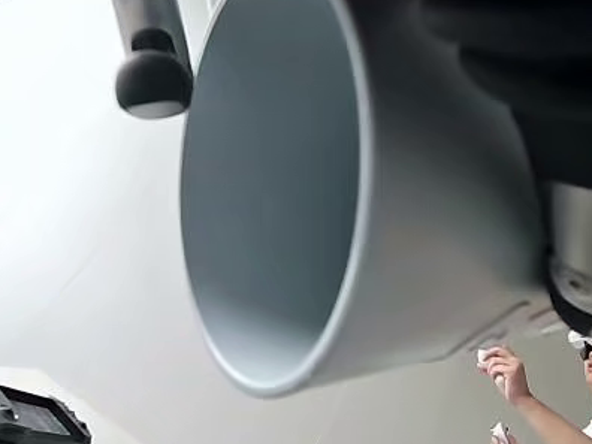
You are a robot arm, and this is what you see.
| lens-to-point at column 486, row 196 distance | 7.4 centimeters |
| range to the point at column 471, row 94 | 7.1 centimeters |
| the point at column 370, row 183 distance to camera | 6.7 centimeters |
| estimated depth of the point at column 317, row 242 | 14.2 centimeters |
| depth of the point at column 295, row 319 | 13.1 centimeters |
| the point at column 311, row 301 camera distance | 13.6 centimeters |
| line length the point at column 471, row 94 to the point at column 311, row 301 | 8.1 centimeters |
